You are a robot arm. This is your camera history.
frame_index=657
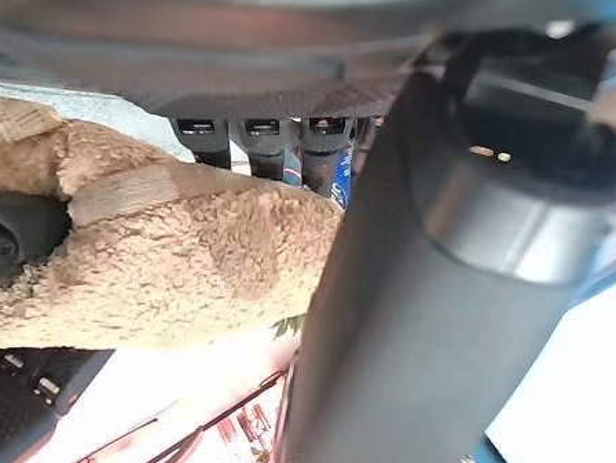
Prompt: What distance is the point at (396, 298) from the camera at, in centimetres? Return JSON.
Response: {"estimate_cm": 6.5}

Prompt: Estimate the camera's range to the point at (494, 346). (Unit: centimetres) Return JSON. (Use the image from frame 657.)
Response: {"estimate_cm": 6.4}

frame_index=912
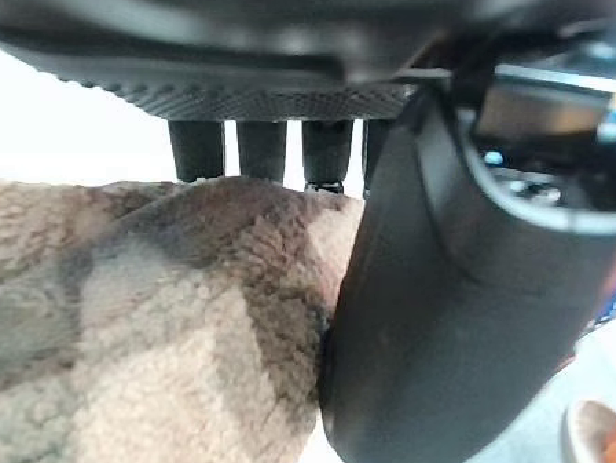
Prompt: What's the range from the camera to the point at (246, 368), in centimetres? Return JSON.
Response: {"estimate_cm": 8.4}

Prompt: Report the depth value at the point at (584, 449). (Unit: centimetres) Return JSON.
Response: {"estimate_cm": 31.4}

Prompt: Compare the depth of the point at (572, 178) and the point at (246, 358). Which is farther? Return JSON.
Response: {"estimate": "point at (246, 358)"}

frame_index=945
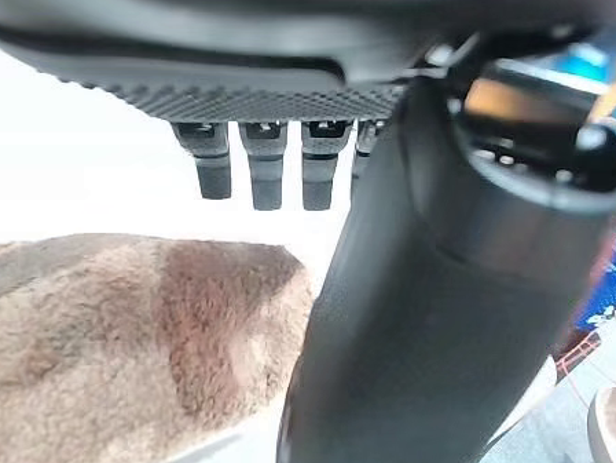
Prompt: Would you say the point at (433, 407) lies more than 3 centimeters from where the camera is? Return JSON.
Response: {"estimate": true}

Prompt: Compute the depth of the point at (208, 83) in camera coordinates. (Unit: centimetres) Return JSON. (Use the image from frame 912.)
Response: {"estimate_cm": 6.4}

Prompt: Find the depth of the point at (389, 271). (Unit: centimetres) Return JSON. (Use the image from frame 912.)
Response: {"estimate_cm": 6.9}

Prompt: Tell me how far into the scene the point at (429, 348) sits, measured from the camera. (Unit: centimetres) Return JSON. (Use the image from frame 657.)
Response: {"estimate_cm": 6.6}

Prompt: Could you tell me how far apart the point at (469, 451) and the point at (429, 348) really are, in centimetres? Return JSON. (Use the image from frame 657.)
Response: {"estimate_cm": 2.9}

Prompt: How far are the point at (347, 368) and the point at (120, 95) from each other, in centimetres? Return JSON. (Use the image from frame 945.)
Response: {"estimate_cm": 6.2}

